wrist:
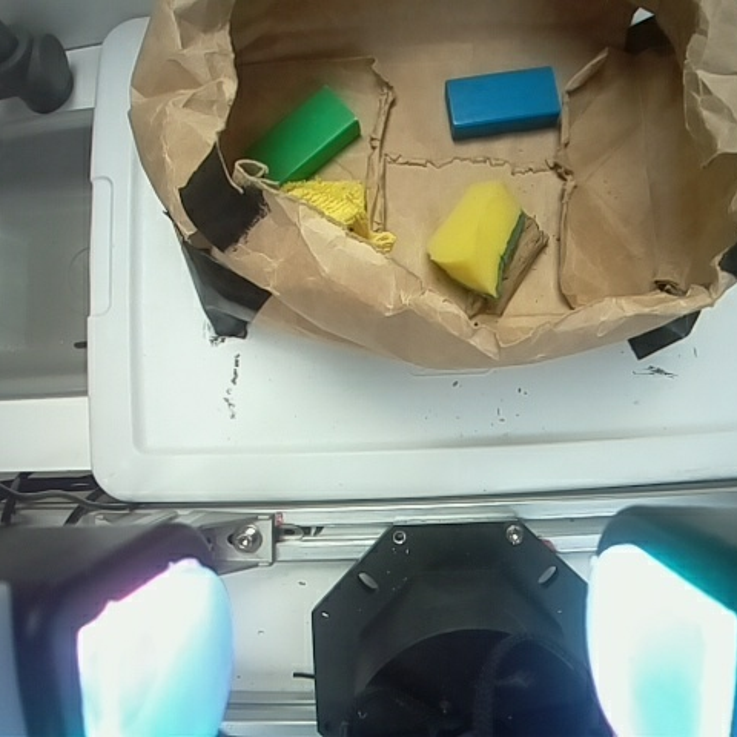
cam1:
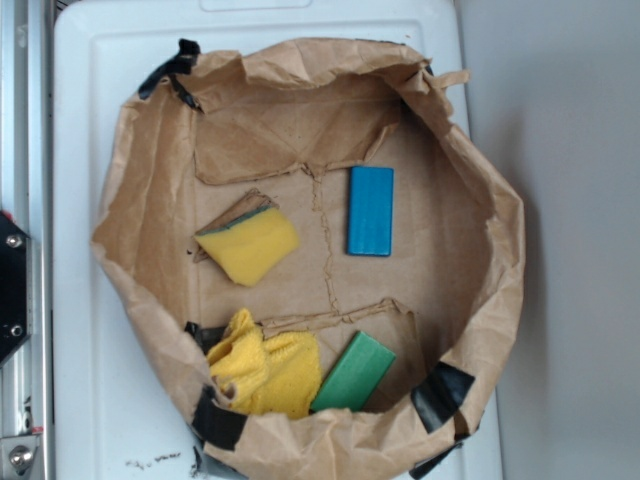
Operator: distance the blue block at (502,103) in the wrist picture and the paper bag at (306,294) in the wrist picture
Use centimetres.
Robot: 18.1 centimetres
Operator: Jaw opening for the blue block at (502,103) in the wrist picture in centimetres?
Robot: 3.4 centimetres
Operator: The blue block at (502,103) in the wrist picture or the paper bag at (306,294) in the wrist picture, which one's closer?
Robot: the paper bag
